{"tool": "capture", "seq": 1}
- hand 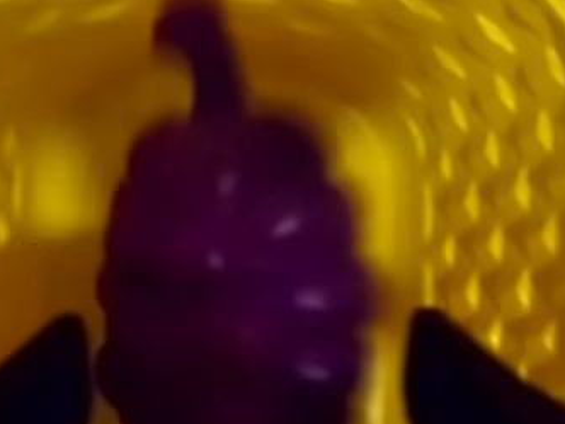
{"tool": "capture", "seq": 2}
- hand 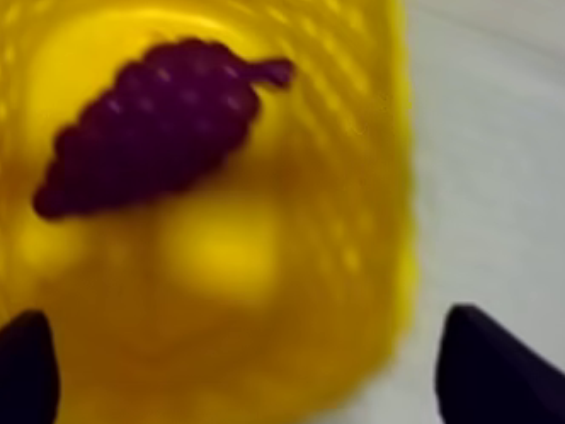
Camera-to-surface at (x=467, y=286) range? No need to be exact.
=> 0.33 meters.
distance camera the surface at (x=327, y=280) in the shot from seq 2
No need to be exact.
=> Somewhere near 0.28 meters.
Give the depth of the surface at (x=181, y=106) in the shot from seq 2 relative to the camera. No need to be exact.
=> Close to 0.29 meters.
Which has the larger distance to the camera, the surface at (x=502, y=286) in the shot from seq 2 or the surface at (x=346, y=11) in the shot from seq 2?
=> It would be the surface at (x=502, y=286) in the shot from seq 2.
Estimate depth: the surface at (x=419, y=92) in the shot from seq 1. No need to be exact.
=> About 0.21 meters from the camera.
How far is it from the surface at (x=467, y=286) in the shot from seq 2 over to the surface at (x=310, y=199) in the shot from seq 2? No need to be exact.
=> Roughly 0.10 meters in a straight line.
